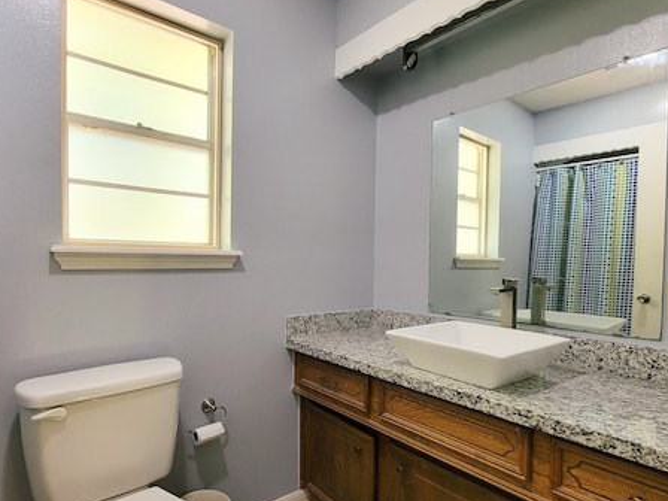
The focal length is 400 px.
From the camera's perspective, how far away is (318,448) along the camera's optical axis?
1.81 meters

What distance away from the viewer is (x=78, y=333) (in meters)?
1.27

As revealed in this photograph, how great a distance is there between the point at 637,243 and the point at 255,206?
1.40 metres

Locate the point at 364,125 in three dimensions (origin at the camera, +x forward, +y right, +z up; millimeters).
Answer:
(2195, 152, 666)

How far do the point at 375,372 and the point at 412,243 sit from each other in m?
0.84

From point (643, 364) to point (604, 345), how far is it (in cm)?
11

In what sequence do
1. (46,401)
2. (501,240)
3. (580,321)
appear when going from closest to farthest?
(46,401) → (580,321) → (501,240)

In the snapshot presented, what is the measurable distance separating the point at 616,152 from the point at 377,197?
106 cm

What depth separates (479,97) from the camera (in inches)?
72.0

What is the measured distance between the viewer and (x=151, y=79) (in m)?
1.60

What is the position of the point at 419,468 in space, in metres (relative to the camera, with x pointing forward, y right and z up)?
(1.39, 0.30, -0.78)

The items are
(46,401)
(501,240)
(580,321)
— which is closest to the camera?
(46,401)

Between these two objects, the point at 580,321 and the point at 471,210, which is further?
the point at 471,210

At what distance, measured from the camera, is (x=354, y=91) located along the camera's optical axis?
2.15m

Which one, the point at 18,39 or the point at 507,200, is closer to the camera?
the point at 18,39

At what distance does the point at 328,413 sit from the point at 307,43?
1750 millimetres

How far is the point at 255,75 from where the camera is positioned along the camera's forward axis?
1.76 metres

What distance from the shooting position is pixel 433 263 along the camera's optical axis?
198 cm

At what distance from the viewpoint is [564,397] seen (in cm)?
116

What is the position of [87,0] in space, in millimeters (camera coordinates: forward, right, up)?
(1407, -902, 904)

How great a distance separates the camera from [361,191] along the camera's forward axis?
7.17ft

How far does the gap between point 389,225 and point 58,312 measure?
1.58m

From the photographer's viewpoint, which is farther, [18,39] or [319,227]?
[319,227]
